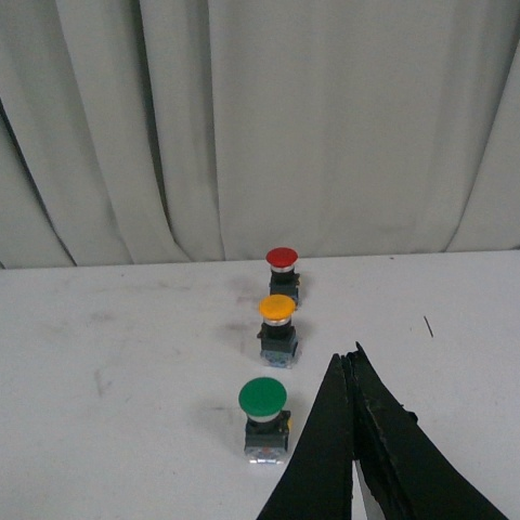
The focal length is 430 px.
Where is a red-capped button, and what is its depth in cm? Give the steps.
Location: (283, 257)
Opposite edges: (265, 257), (297, 257)
Apparent size = 297 - 265 = 32 px
True size ≈ 3.7 cm
Distance = focal length · true size / apparent size = 430 · 3.7 / 32 = 49.7 cm
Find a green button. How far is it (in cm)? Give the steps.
Location: (263, 394)
Opposite edges: (238, 397), (286, 397)
Apparent size = 286 - 238 = 48 px
True size ≈ 3.7 cm
Distance = focal length · true size / apparent size = 430 · 3.7 / 48 = 33.1 cm
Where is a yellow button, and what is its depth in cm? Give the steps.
Location: (277, 308)
Opposite edges: (259, 307), (295, 307)
Apparent size = 295 - 259 = 36 px
True size ≈ 3.6 cm
Distance = focal length · true size / apparent size = 430 · 3.6 / 36 = 43.0 cm
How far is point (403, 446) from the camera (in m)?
0.068
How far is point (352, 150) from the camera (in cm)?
52.8
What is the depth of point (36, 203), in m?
0.568
